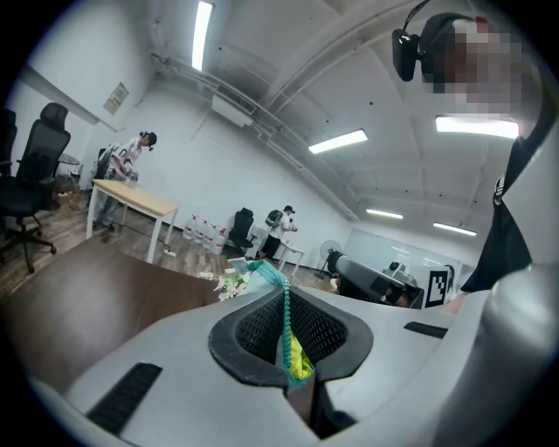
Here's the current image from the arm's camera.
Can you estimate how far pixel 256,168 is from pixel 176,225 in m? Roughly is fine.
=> Around 2.4 m.
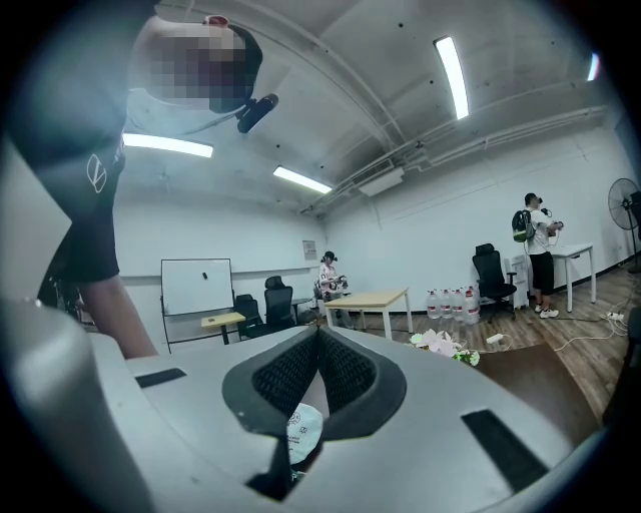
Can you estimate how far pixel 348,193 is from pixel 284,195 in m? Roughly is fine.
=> Around 1.7 m.
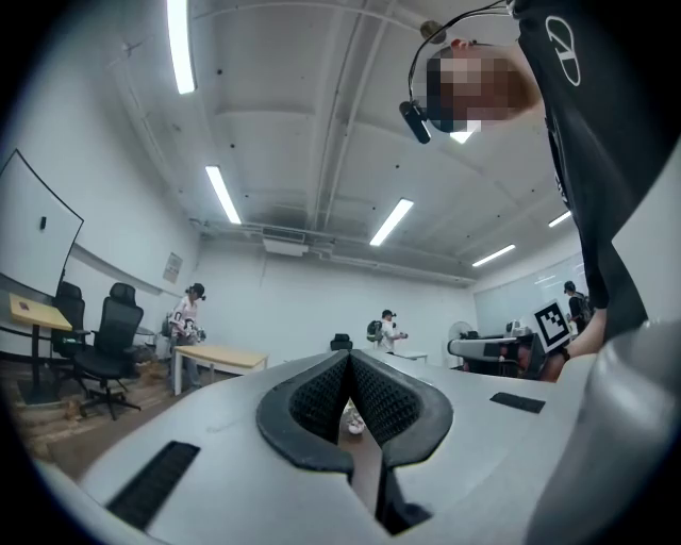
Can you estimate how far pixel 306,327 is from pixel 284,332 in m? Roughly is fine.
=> Around 0.5 m.
